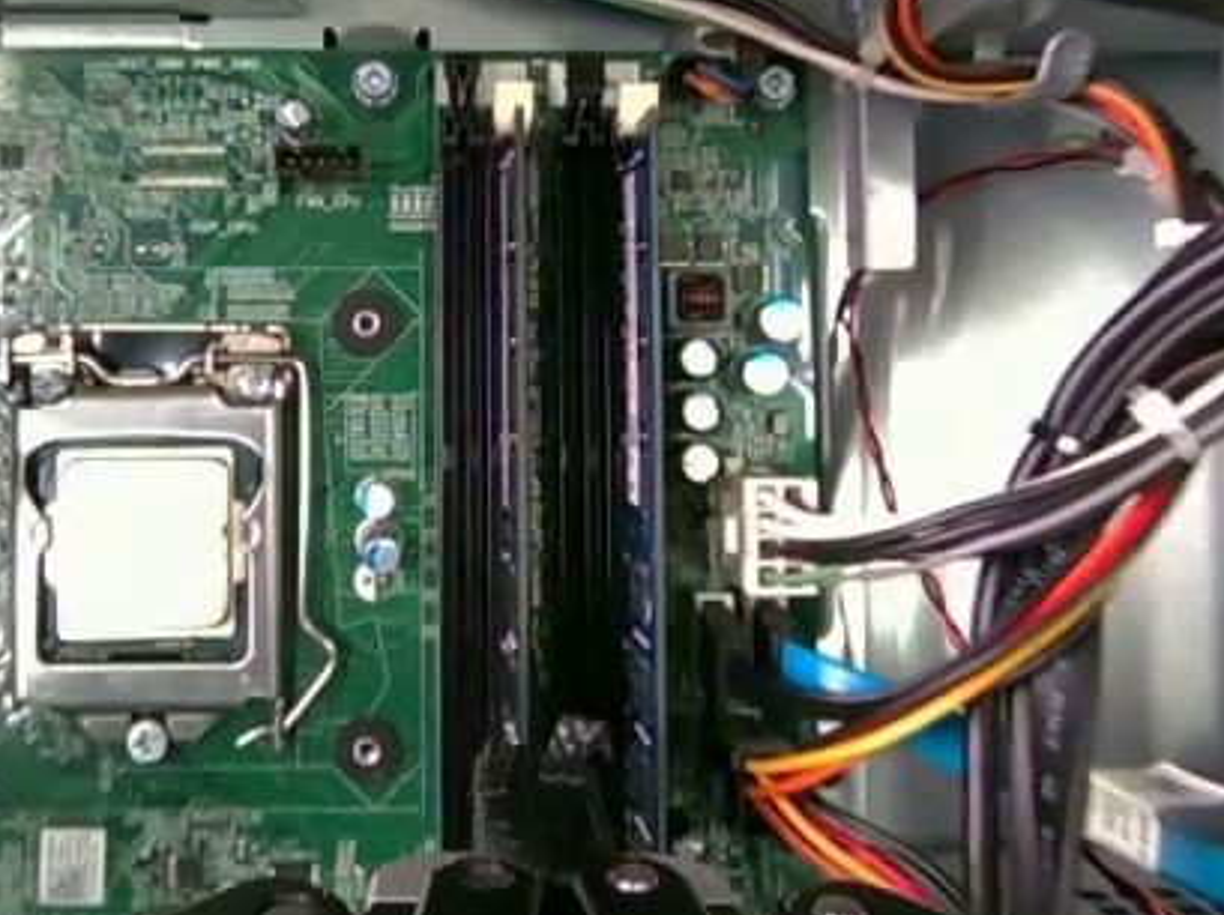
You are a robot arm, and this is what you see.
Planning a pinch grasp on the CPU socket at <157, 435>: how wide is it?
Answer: Roughly 1.9 inches.
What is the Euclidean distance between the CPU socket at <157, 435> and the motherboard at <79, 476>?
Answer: I'd say 0.6 inches.
